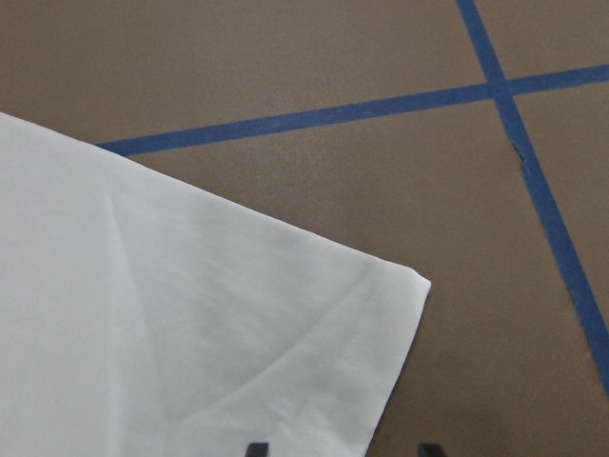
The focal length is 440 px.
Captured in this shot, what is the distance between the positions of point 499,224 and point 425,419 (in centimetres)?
9.1

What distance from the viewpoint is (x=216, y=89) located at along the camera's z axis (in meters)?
0.23

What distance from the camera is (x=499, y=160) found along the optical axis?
0.21 metres

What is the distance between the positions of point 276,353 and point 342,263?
0.05m

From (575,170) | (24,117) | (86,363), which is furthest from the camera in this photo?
(24,117)

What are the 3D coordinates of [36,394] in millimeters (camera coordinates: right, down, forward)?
(-110, 69, 180)

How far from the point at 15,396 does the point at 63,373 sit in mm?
21

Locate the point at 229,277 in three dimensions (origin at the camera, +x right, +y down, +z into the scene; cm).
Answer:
(-3.4, 2.2, 19.5)

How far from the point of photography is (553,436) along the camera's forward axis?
0.17m

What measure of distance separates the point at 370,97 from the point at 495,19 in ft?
0.29

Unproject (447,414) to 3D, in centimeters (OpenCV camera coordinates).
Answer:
(5.5, 7.3, 17.1)

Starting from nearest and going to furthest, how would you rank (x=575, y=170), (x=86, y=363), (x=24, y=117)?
(x=86, y=363) → (x=575, y=170) → (x=24, y=117)

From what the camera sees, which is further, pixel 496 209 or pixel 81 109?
pixel 81 109

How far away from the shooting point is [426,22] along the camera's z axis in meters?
0.25

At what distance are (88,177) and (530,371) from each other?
21.8cm

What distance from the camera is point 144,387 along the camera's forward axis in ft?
0.58

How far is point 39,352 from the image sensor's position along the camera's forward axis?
18.6 cm

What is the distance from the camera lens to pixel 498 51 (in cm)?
23.7

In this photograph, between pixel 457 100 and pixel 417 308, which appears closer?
pixel 417 308

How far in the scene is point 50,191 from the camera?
0.21m

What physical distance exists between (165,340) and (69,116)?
0.13 m

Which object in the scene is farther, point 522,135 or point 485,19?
point 485,19

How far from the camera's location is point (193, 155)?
0.723ft
